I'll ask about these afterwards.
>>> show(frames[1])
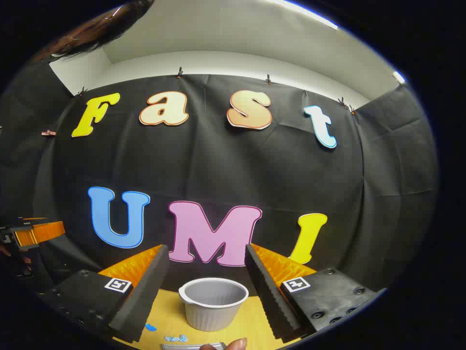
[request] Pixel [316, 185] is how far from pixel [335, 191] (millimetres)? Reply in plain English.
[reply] The distance of pixel [335, 191] from pixel [316, 185] is about 139 mm.
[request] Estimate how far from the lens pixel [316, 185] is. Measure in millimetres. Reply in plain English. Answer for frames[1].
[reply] Pixel [316, 185] is at a depth of 660 mm.
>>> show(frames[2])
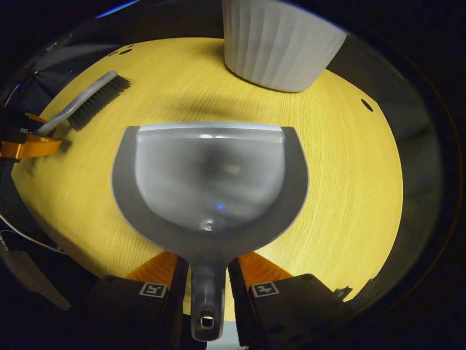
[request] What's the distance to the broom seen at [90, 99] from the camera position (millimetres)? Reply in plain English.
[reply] The camera is separated from the broom seen at [90, 99] by 148 mm.
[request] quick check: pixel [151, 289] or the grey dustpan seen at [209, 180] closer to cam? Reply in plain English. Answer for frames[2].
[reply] In the comparison between pixel [151, 289] and the grey dustpan seen at [209, 180], the closer to the camera is pixel [151, 289].
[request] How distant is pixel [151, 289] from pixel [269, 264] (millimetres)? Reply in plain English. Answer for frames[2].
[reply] The 3D distance between pixel [269, 264] and pixel [151, 289] comes to 86 mm.
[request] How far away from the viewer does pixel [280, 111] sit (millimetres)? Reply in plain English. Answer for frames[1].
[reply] Pixel [280, 111] sits 734 mm from the camera.
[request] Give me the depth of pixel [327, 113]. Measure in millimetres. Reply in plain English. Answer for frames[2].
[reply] From the lens, pixel [327, 113] is about 225 mm away.
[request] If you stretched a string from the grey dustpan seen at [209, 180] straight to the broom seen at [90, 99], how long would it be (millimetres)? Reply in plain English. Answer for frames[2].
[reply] The actual distance between the grey dustpan seen at [209, 180] and the broom seen at [90, 99] is close to 261 mm.
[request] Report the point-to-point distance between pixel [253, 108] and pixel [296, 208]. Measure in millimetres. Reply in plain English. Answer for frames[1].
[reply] The distance of pixel [253, 108] from pixel [296, 208] is about 569 mm.
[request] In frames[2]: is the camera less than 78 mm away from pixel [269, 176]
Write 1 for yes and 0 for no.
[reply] 0
